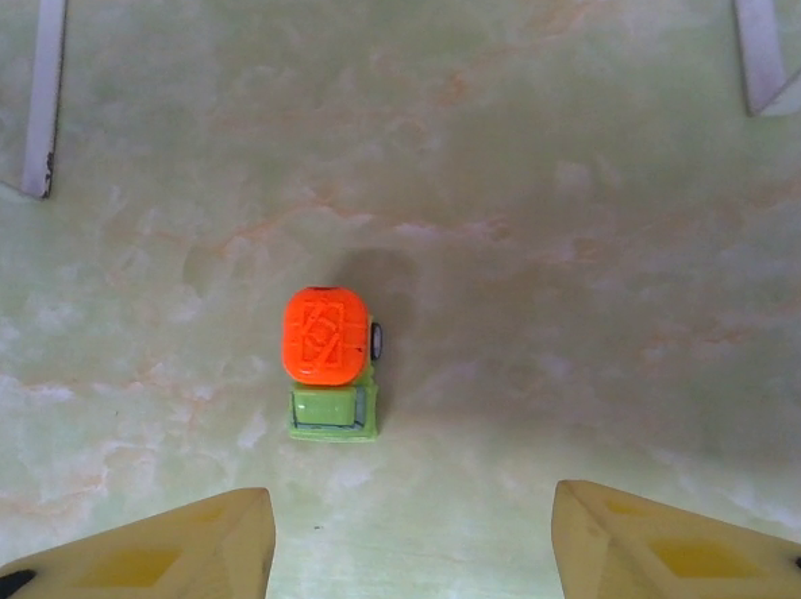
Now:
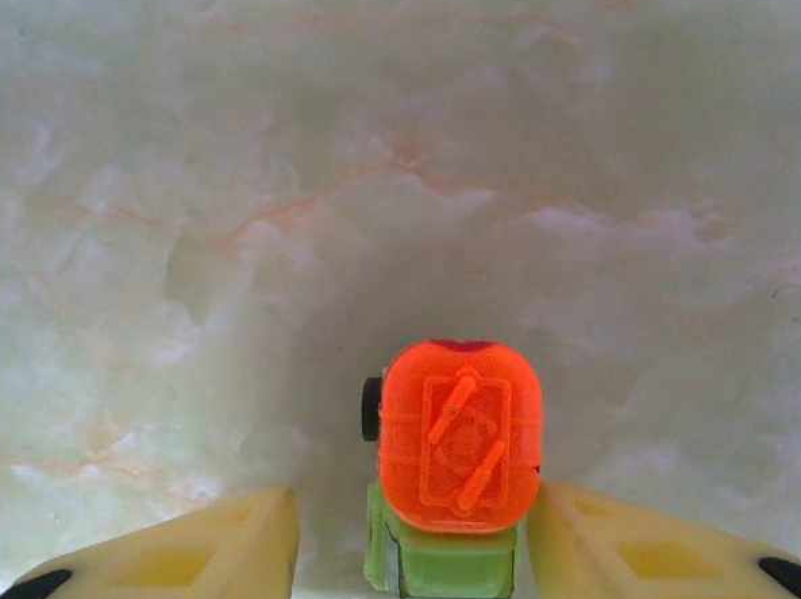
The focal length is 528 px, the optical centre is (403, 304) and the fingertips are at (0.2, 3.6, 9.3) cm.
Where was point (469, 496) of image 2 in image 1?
[321, 360]
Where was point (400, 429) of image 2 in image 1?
[290, 329]
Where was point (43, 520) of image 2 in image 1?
[109, 415]
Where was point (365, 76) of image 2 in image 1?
[301, 150]
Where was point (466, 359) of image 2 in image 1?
[322, 293]
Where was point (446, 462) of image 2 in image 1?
[310, 344]
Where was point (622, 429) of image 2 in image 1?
[445, 353]
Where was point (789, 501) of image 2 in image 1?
[544, 394]
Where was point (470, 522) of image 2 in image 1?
[322, 375]
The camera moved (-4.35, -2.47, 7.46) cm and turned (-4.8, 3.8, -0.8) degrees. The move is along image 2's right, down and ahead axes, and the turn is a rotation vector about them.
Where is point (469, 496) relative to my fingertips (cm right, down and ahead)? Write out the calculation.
Match in image 1: (321, 360)
Lens distortion: small
With the camera's turn undone = (321, 360) rotated by (4.8, -3.8, 0.8) degrees = (285, 315)
Disparity in x = 285 - 469 = -184 px
Pixels from centre = 285 - 403 = -118 px
Depth = (focal length · move right - pixels from centre · move ahead) / disparity = (528 · (-4.35) - (-118) · 7.46) / (-184) = (-2296.8 - (-880.28)) / (-184) = -1416.52 / (-184) = 7.7 cm
Right of the camera = (x - centre x) · depth / focal length = (469 - 403) · 7.7 / 528 = 1.0 cm
Down from the camera = (y - centre y) · depth / focal length = (496 - 304) · 7.7 / 528 = 2.8 cm
From the fingertips = (right, down, depth) - fingertips = (1.0, 2.8, 7.7) - (0.2, 3.6, 9.3) = (0.8, -0.8, -1.6) cm
If I closed now, would that point be between the fingertips? maybe
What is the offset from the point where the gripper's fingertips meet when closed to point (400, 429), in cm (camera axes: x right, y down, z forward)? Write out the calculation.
Match in image 1: (290, 329)
Lens distortion: small
With the camera's turn undone = (290, 329) rotated by (4.8, -3.8, 0.8) degrees = (253, 283)
Disparity in x = 253 - 400 = -147 px
Pixels from centre = 253 - 403 = -150 px
Depth = (focal length · move right - pixels from centre · move ahead) / disparity = (528 · (-4.35) - (-150) · 7.46) / (-147) = (-2296.8 - (-1119)) / (-147) = -1177.8 / (-147) = 8.0 cm
Right of the camera = (x - centre x) · depth / focal length = (400 - 403) · 8.0 / 528 = 0.0 cm
Down from the camera = (y - centre y) · depth / focal length = (429 - 304) · 8.0 / 528 = 1.9 cm
From the fingertips = (right, down, depth) - fingertips = (0.0, 1.9, 8.0) - (0.2, 3.6, 9.3) = (-0.2, -1.7, -1.3) cm
If I closed now, would that point be between the fingertips? no
